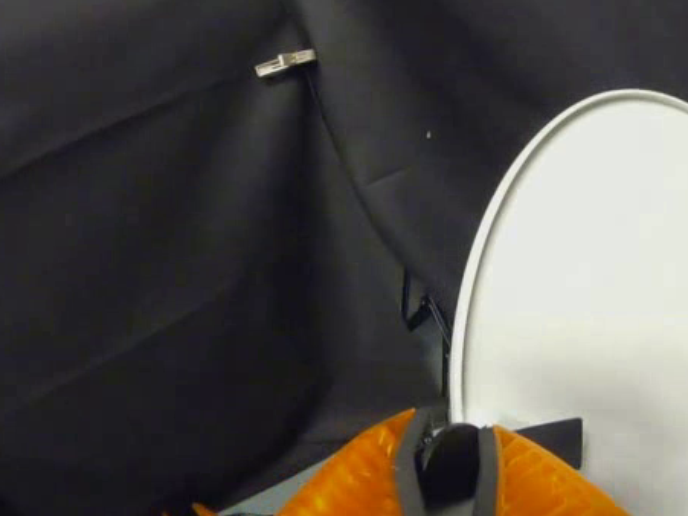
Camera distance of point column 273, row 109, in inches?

34.4 in

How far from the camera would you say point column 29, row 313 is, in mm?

710 mm

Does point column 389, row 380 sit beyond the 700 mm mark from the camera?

Yes

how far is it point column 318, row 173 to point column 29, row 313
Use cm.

61.6 cm

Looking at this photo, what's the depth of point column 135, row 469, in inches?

33.5 in

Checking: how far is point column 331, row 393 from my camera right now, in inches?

43.3 in

